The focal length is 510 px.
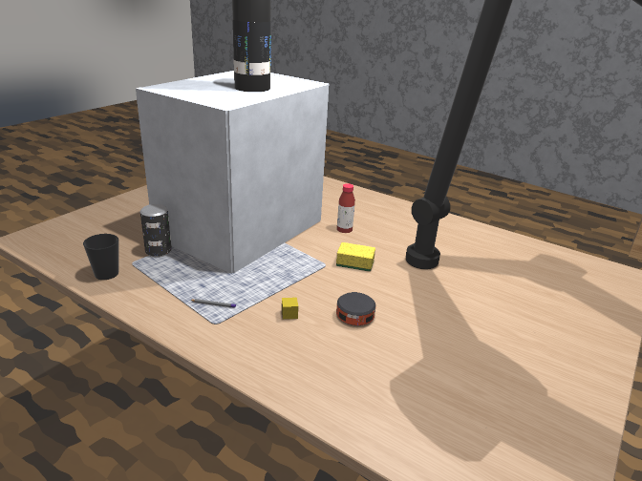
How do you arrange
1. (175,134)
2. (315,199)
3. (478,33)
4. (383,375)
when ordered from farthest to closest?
(315,199), (175,134), (478,33), (383,375)

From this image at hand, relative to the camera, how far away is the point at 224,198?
3.809ft

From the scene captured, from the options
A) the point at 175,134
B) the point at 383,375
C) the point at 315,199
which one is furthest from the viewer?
the point at 315,199

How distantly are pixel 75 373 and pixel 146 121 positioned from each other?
1.38 metres

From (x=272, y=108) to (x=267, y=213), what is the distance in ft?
0.86

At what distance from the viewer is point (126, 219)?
4.841 ft

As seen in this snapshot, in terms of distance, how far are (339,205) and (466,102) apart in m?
0.48

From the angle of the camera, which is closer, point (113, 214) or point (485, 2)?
point (485, 2)

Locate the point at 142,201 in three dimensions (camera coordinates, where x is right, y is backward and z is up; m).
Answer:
(-0.557, -1.589, 0.121)

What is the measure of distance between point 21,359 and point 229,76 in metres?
1.63

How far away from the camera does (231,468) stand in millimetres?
1771

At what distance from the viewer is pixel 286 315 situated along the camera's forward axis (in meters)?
1.10

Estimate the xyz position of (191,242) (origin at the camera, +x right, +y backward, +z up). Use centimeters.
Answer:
(-32.9, -129.5, -0.6)

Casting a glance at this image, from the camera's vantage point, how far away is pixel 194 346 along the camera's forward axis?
1012 millimetres

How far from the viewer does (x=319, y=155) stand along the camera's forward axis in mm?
1411

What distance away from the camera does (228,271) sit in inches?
49.28

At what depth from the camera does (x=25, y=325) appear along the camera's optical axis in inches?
93.36

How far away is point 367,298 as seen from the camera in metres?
1.13

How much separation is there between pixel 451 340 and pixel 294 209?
0.55m

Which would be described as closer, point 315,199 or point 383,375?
point 383,375

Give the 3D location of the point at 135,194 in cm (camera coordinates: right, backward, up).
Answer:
(-59.8, -163.6, 14.9)

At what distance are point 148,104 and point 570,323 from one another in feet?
3.56

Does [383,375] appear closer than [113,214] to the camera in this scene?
Yes
